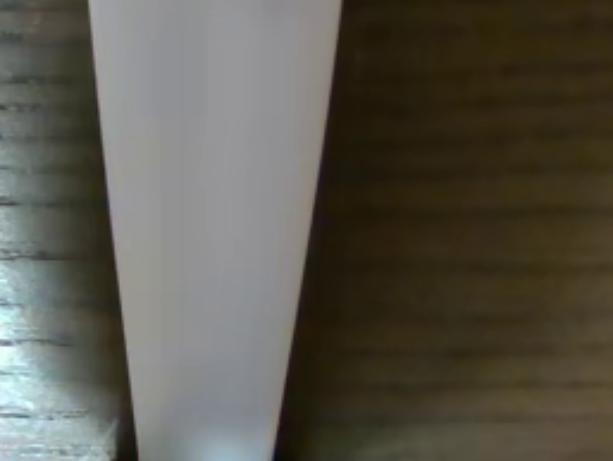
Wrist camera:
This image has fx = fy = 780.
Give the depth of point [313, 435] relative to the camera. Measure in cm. 9.4 cm, roughly.
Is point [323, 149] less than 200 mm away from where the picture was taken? Yes.
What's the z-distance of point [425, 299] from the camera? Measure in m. 0.087 m, roughly.
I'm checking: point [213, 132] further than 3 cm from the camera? Yes.
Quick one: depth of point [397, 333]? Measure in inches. Estimated at 3.5 in.
